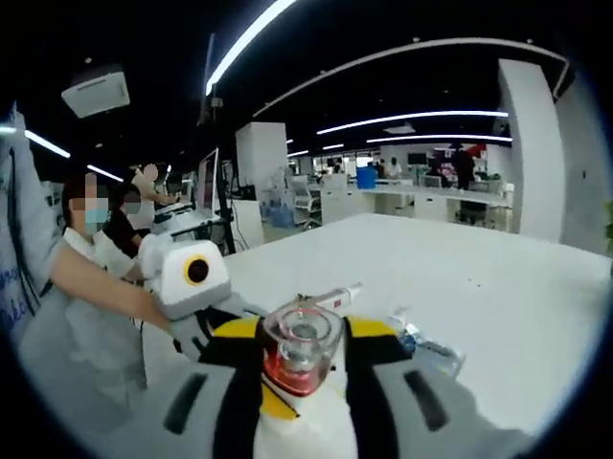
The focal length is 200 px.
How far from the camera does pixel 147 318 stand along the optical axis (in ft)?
0.51

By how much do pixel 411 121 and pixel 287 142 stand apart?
3497 mm

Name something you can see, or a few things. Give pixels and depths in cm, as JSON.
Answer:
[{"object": "tube", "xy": [337, 295], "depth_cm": 35.2}]

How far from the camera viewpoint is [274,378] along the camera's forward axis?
95 millimetres

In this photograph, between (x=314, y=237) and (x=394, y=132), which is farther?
(x=394, y=132)

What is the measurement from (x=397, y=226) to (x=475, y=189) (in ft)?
9.97

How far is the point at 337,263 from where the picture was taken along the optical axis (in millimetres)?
549

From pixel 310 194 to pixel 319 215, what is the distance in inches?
16.56

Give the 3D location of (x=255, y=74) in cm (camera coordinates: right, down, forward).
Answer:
(-79.1, -248.6, 245.8)

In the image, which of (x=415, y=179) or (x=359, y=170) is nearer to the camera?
(x=359, y=170)

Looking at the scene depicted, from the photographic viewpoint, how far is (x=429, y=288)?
360 mm

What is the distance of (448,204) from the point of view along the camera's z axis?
1909 millimetres

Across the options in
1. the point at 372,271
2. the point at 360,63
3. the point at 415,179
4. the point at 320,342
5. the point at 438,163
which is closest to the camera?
the point at 320,342

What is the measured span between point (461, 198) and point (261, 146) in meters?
4.28

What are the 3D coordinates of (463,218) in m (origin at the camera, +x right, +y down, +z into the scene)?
(2.441, -0.154, 2.390)

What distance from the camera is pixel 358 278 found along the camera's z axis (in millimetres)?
453

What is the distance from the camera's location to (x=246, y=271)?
54.4 cm

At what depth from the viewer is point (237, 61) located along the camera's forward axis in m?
2.02
